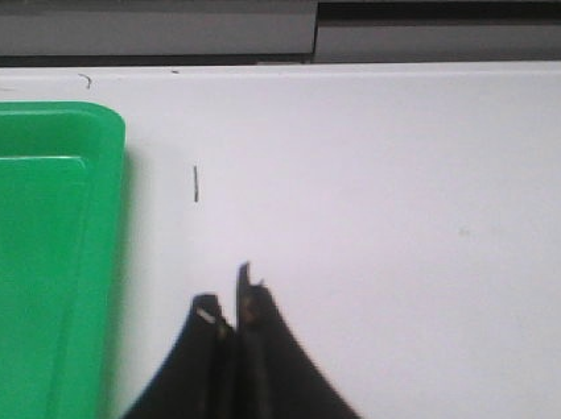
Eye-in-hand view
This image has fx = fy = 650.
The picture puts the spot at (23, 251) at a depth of 33 cm.
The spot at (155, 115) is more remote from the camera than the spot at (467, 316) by 13 cm.
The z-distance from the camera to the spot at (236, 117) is 46 cm.
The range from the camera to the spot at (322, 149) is 44 cm.
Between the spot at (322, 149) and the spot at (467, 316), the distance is 15 cm.
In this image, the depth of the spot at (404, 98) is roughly 50 cm.
